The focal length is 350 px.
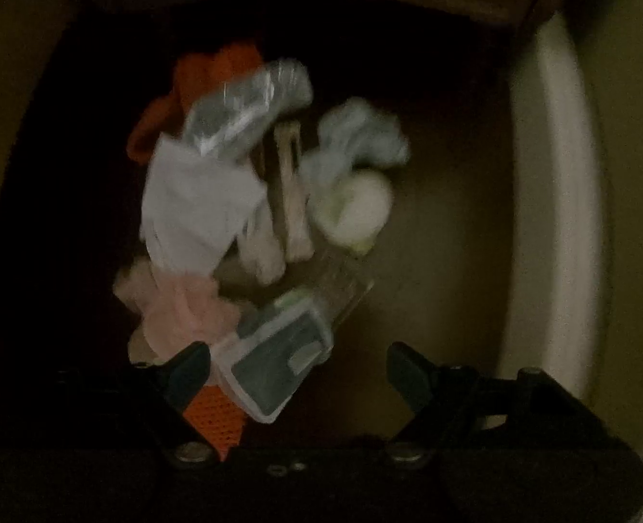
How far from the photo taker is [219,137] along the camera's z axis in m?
0.319

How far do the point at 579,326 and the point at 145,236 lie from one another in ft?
1.436

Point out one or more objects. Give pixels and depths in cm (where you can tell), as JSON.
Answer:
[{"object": "clear plastic box", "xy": [276, 370]}, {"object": "brown floor", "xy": [442, 235], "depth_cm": 39.2}, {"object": "orange mesh scrap", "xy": [211, 423]}]

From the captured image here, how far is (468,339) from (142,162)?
42.9 cm

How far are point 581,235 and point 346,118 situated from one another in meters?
0.260

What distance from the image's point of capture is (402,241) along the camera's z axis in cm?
39.4

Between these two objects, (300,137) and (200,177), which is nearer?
(200,177)

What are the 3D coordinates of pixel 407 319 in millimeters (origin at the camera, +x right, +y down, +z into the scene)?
(95, 63, 386)

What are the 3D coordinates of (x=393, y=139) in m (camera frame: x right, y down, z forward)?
(0.077, -0.126, 0.356)

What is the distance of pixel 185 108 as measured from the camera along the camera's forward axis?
1.133 feet

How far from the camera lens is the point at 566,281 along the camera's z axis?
0.291 metres

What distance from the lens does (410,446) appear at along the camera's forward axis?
5.8 centimetres

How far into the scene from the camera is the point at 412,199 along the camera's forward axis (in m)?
0.398

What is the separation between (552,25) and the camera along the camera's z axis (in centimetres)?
25.9

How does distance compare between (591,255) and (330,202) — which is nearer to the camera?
(591,255)

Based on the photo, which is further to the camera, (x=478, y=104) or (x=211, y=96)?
(x=478, y=104)

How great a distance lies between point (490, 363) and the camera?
0.377 m

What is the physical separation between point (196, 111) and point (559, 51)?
15.24 inches
